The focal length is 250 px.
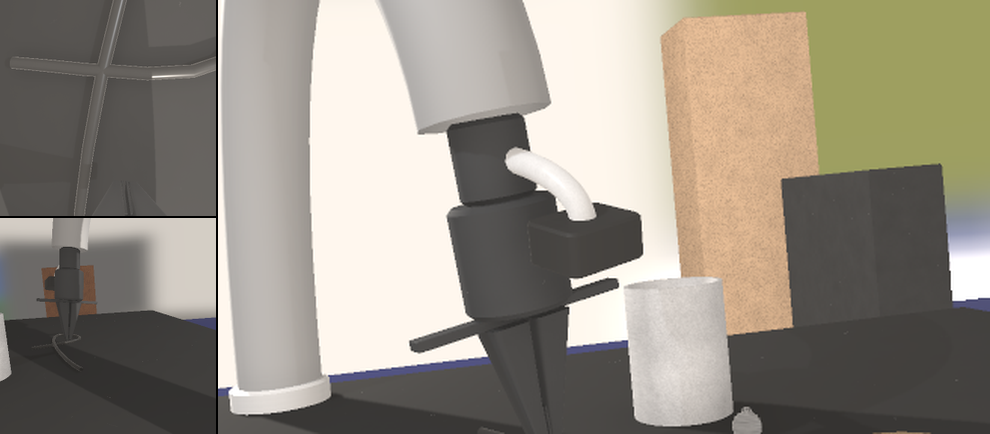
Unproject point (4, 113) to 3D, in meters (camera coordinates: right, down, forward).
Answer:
(-0.063, 0.003, 0.146)

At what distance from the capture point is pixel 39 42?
134mm

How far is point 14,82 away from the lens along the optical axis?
141mm

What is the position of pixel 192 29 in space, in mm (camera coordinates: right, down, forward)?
(44, -41, 122)

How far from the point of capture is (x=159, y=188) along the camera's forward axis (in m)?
0.142

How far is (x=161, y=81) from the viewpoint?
0.130 meters

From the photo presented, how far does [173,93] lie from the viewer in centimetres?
13.0

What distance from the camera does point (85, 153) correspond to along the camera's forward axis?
0.136 metres

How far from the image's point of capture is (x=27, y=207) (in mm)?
158

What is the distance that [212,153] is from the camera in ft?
0.438

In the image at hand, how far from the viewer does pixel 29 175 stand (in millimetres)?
152
